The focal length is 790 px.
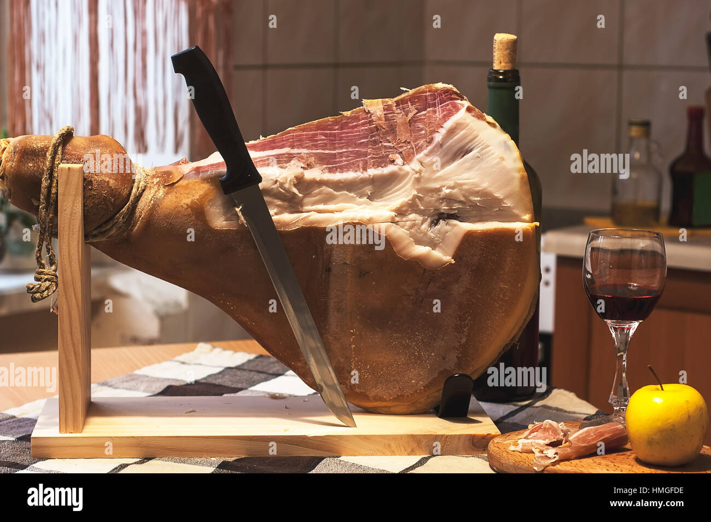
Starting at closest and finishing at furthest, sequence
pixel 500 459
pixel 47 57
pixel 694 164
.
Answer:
pixel 500 459 < pixel 694 164 < pixel 47 57

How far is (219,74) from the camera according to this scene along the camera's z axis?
100 inches

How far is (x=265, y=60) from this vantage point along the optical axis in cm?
264

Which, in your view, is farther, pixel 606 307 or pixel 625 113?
pixel 625 113

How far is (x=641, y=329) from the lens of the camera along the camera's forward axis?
6.30 feet

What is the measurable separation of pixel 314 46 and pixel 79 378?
6.32 feet

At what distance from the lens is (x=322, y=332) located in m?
0.94

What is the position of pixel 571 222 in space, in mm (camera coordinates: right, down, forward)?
(635, -112, 2312)

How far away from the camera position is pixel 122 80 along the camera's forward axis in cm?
241

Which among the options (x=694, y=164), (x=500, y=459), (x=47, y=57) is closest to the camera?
(x=500, y=459)

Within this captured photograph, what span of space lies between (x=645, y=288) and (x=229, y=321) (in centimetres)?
201

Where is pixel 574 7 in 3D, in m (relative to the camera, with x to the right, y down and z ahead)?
(0.69, -0.79, 2.46)

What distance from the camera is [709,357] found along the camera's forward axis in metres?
1.83

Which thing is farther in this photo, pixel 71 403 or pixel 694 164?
pixel 694 164

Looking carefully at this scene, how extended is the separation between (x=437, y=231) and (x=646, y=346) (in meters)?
1.22

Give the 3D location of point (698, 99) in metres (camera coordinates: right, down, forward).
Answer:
(1.04, -0.49, 2.38)

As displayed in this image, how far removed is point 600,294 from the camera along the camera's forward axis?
882mm

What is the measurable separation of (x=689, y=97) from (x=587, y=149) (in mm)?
331

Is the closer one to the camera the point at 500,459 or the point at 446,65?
the point at 500,459

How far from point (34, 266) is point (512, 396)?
6.21 ft

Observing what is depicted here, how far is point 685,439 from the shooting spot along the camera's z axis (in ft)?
2.58

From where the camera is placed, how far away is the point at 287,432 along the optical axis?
35.1 inches

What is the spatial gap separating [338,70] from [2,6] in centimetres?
109
